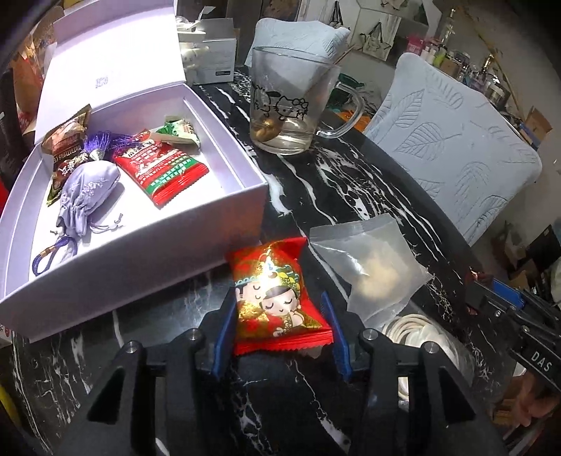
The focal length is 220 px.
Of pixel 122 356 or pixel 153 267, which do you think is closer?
pixel 122 356

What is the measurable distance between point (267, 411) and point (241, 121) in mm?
306

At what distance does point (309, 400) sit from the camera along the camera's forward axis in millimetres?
98

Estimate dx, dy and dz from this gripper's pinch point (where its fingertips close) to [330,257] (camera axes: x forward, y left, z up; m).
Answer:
(0.025, -0.038, 0.020)

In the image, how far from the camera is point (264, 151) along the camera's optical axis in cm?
22.0

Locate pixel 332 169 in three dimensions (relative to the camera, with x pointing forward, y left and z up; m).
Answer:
(0.222, -0.058, 0.074)

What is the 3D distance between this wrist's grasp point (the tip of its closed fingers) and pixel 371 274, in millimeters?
67

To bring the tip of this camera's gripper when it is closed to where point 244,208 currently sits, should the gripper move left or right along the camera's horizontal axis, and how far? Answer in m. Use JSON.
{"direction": "left", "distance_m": 0.018}

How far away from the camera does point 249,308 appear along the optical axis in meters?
0.098

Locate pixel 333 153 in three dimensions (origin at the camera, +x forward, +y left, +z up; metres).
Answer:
(0.242, -0.065, 0.102)

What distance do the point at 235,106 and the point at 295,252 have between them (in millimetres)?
282

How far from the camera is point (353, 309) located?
132mm

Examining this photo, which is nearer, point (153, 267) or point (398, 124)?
point (153, 267)

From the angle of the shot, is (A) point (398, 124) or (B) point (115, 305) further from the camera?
(A) point (398, 124)

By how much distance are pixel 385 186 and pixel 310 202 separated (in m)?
0.108

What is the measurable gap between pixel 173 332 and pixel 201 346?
0.052m

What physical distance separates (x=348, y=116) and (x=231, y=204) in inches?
58.73

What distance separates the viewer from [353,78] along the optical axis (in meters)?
1.624

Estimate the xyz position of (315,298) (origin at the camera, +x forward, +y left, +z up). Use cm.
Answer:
(13.6, -2.4, -4.0)

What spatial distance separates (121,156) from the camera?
0.559ft

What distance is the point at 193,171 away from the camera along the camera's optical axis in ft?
0.567

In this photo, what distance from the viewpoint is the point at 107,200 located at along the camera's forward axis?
0.473 ft

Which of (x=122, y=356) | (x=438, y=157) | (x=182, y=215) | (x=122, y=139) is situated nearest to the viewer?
(x=122, y=356)

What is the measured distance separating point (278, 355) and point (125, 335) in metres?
0.096

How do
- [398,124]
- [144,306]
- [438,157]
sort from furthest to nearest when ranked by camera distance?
[398,124], [438,157], [144,306]

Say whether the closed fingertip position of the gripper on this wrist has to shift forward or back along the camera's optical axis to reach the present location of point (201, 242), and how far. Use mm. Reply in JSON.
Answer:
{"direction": "back", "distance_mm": 20}

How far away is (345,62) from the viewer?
1.594 m
